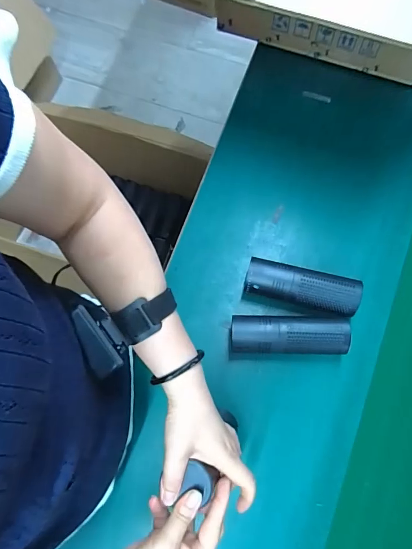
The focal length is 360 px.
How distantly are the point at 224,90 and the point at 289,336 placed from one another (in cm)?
131.8

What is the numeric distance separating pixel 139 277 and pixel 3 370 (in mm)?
170

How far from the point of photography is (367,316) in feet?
1.809

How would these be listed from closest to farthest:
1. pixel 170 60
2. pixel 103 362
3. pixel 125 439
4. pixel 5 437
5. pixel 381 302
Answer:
1. pixel 5 437
2. pixel 103 362
3. pixel 125 439
4. pixel 381 302
5. pixel 170 60

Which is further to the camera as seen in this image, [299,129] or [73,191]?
[299,129]

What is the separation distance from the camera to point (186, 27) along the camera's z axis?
1708mm

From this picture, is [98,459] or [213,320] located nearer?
[98,459]

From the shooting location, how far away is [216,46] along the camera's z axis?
1675 mm

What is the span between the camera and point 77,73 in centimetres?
165.5

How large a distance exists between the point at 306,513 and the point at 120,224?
1.534 feet

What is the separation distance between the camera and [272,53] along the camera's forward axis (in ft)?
2.350

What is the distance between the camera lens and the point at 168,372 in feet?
1.110

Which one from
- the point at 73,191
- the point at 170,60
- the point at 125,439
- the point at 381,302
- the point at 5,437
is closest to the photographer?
the point at 5,437

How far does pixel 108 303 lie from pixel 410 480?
2.875ft

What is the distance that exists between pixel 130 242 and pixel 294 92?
50.2 cm

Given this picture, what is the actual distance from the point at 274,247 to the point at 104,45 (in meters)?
1.542

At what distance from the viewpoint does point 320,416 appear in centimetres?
49.6

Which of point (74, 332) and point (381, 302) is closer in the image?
point (74, 332)

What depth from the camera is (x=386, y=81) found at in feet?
2.223

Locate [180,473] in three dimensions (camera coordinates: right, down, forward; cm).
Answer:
(-2.4, 19.1, 32.0)

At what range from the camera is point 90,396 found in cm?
33.3

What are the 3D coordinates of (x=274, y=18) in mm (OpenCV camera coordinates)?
(115, -411, 657)

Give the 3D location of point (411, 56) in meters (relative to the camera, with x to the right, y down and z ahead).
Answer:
(0.339, -0.347, 0.638)
